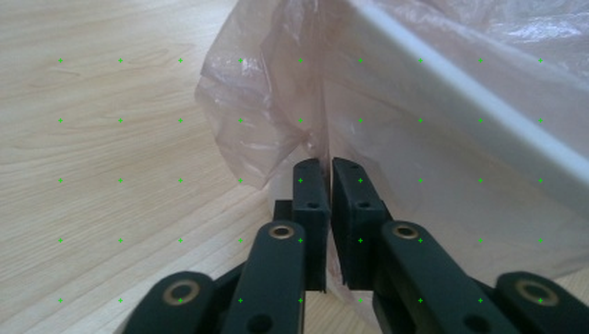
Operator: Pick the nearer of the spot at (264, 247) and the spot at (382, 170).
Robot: The spot at (264, 247)
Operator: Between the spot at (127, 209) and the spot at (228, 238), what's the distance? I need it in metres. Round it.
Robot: Roughly 0.06 metres
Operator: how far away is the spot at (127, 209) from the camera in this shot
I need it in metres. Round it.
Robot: Roughly 0.18 metres
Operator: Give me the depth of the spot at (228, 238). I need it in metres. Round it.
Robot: Roughly 0.19 metres
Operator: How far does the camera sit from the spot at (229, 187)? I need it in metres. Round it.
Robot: Roughly 0.21 metres
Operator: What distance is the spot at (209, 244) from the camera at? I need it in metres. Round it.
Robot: Roughly 0.18 metres
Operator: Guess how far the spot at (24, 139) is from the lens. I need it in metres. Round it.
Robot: Roughly 0.19 metres
